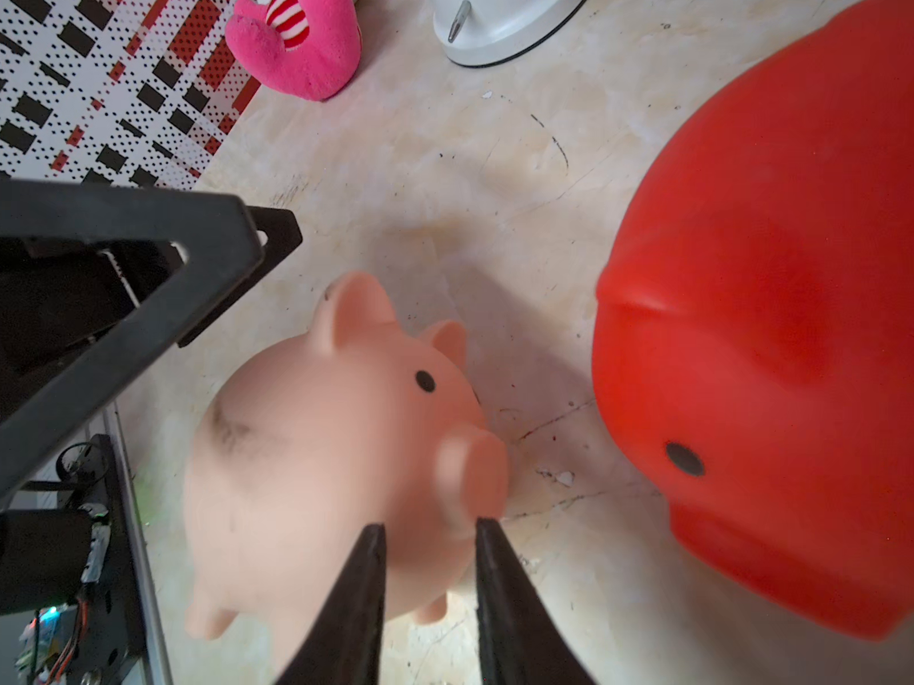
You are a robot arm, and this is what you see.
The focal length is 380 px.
**Question:** need to line up on the pig seen at (318, 474), how much each way
Measure in mm. Format: JSON Use signs: + is right and up.
**Answer:** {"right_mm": -28, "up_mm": 16}

**Question:** Compute the distance along the gripper's forward axis from the finger tips to the pig seen at (318, 474). Measure in mm. Format: JSON
**Answer:** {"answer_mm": 9}

